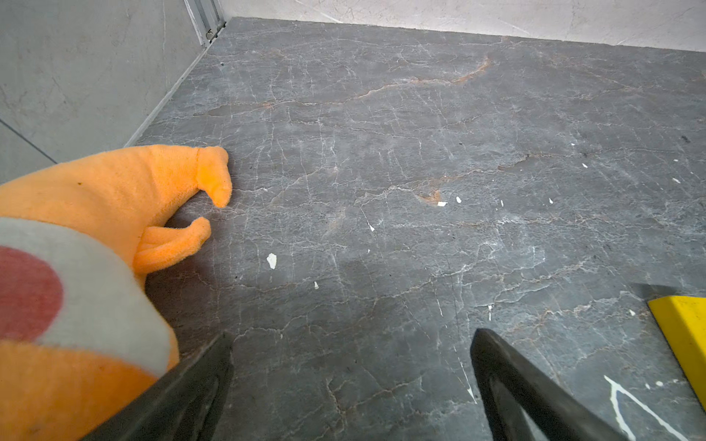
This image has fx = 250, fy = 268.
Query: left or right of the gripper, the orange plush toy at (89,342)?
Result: Left
